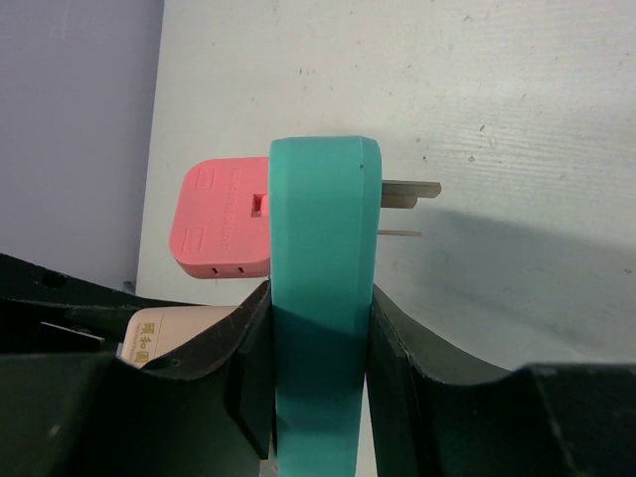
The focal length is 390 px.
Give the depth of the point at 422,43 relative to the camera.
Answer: 10.2 inches
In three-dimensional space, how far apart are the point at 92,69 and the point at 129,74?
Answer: 2.0 inches
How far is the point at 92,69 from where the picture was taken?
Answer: 22.4 inches
